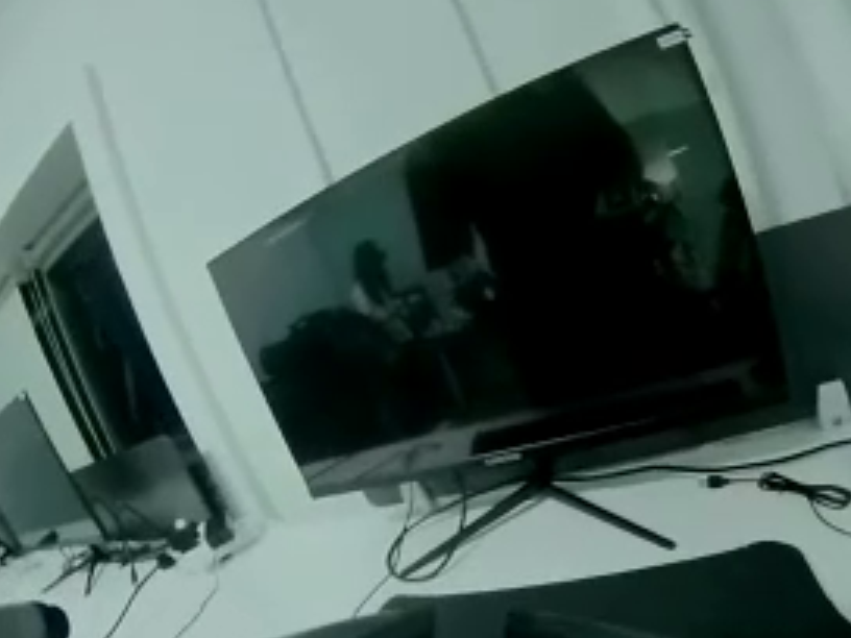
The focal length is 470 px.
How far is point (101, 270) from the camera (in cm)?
126.1
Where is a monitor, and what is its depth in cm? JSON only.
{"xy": [539, 286], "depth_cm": 46.1}
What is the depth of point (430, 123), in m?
0.658
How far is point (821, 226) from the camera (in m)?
0.445
